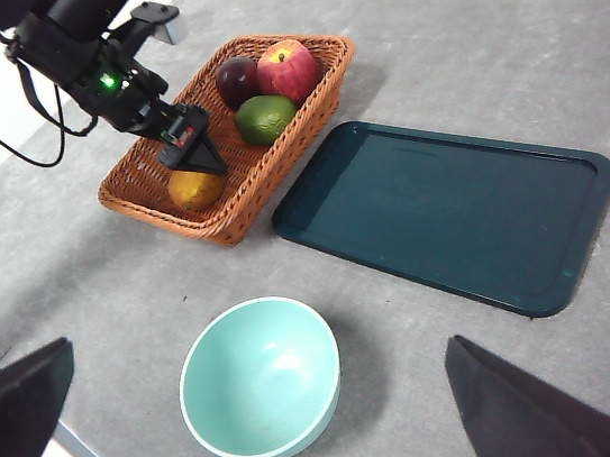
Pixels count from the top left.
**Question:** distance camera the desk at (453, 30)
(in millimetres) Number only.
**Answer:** 604

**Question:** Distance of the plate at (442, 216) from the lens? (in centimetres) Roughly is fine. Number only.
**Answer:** 44

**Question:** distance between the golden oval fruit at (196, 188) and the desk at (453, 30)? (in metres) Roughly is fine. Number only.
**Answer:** 0.36

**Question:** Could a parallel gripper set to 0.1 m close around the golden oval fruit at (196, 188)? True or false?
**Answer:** True

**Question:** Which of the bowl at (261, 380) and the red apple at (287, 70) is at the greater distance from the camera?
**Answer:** red apple

